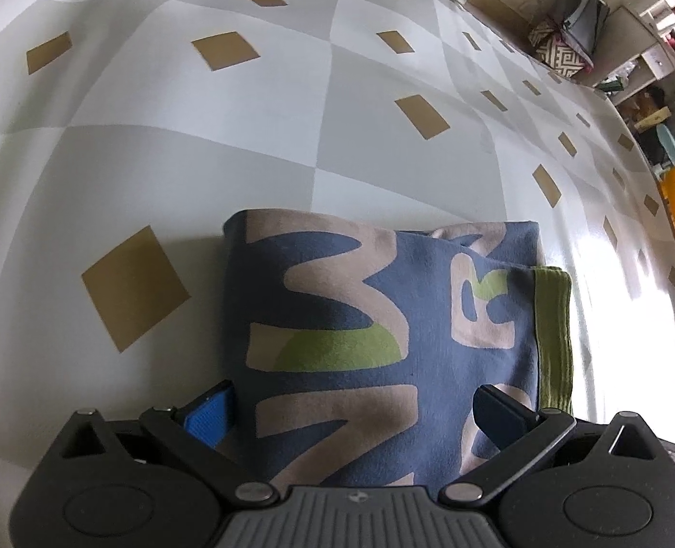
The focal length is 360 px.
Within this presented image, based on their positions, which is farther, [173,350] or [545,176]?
[545,176]

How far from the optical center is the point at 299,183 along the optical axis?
204mm

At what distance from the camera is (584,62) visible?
4.261 feet

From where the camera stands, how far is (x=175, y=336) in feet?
0.481

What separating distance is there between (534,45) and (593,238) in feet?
5.610

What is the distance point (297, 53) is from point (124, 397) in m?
0.264

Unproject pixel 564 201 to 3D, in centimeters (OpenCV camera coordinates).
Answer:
(25.7, -8.9, 34.5)

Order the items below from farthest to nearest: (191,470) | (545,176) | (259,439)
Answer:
(545,176), (259,439), (191,470)

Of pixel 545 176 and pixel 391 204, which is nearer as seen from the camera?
pixel 391 204

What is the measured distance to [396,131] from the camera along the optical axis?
0.255 meters

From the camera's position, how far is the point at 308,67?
0.245 metres

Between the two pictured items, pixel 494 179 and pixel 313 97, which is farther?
pixel 494 179

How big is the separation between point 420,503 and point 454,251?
15.7cm

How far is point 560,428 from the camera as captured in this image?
0.239 ft

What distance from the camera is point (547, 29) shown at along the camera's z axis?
1.296m

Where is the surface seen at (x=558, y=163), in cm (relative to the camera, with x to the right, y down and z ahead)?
(29.6, -15.8, 40.3)

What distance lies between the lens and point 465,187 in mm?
267

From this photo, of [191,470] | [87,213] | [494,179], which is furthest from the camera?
[494,179]

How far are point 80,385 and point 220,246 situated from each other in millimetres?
96

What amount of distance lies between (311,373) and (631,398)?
412 mm

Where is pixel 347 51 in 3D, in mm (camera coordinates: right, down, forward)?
(6, -208, 286)

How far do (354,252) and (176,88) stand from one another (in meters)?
0.162

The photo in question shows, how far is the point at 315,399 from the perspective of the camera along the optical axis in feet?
0.430
